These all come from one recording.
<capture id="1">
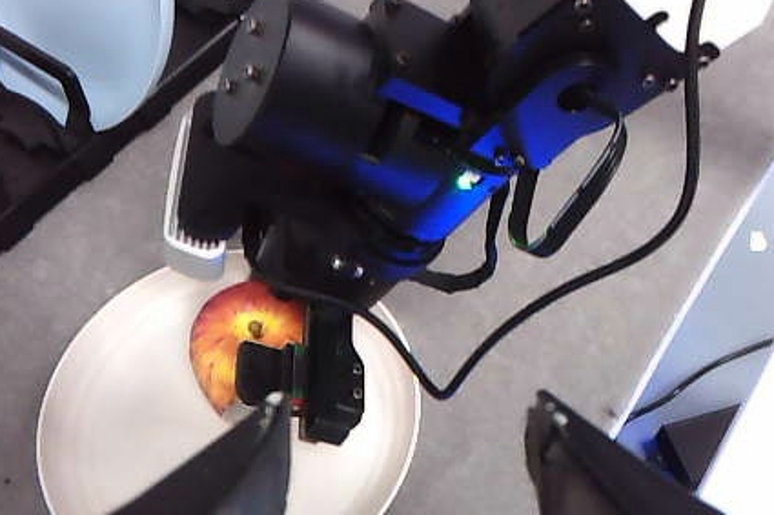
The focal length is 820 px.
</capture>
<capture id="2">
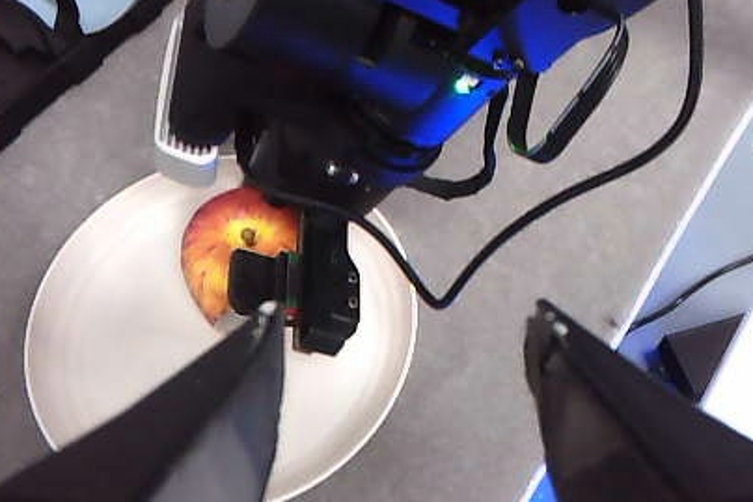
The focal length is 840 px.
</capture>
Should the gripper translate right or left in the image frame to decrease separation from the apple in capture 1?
left
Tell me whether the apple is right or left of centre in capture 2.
left
